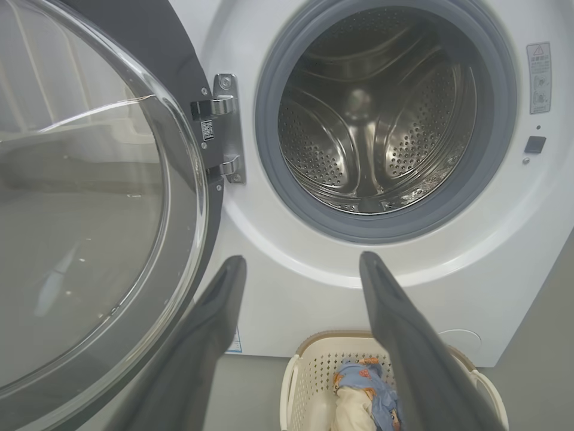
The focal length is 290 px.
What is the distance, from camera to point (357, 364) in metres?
0.467

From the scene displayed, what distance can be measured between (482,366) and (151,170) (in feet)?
2.258

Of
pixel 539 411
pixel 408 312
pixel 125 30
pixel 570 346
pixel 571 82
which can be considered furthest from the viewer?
pixel 570 346

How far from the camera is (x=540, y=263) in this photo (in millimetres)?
421

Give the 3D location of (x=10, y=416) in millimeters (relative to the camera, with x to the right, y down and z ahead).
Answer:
(-185, 134, 191)

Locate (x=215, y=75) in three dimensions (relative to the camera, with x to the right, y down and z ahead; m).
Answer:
(-0.088, -0.174, 0.378)

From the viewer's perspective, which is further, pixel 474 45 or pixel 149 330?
pixel 474 45

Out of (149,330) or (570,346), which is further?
(570,346)

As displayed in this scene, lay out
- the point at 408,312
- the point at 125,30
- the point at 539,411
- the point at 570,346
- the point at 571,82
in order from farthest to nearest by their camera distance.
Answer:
the point at 570,346
the point at 539,411
the point at 571,82
the point at 125,30
the point at 408,312

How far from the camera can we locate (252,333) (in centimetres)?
56.6

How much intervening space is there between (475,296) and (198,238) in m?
0.459

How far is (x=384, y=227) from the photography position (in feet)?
1.482

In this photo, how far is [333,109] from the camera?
69.8 centimetres

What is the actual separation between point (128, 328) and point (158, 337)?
41 millimetres

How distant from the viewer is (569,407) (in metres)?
0.481

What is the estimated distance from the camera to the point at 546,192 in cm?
37.4

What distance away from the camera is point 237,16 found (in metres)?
0.349

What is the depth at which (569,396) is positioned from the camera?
0.498m

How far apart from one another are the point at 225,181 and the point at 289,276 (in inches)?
7.28

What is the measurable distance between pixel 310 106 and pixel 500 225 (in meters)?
0.488

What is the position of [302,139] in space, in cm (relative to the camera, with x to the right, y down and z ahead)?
(4.2, -19.2, 75.5)

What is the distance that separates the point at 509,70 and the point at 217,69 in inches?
13.99

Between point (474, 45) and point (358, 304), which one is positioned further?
point (358, 304)
